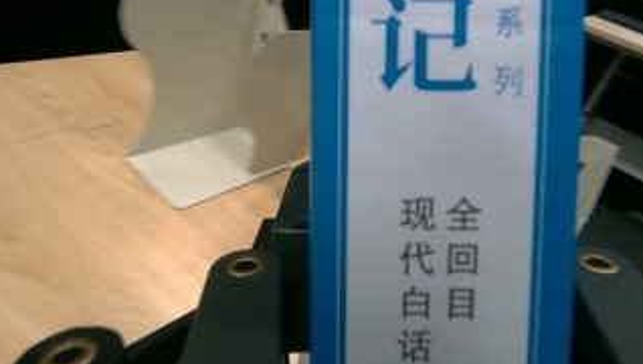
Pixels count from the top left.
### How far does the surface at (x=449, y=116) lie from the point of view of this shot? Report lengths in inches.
Roughly 2.2 inches.

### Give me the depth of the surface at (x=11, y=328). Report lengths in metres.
Close to 0.275 metres.

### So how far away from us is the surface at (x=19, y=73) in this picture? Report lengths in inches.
About 19.6 inches from the camera.

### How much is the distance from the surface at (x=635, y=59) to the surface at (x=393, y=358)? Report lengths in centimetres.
I get 189.4 centimetres.

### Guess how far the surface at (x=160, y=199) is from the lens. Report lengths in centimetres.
I'd estimate 38.7 centimetres.

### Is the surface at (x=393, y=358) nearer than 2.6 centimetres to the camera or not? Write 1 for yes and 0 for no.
0

